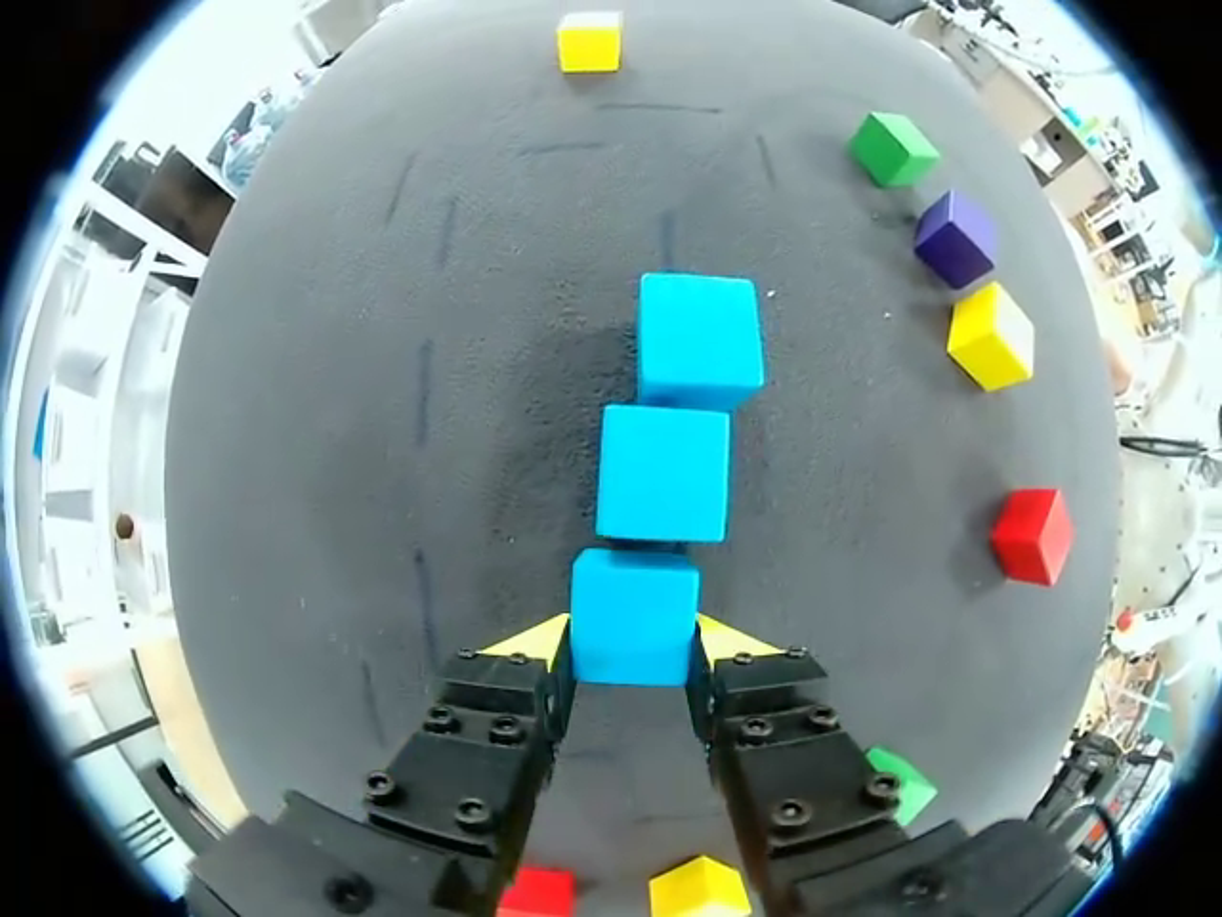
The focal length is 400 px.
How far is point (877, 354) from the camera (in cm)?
12.3
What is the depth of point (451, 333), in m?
0.12
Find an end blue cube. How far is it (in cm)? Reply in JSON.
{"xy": [631, 616], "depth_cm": 9.1}
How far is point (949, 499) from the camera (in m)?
0.12
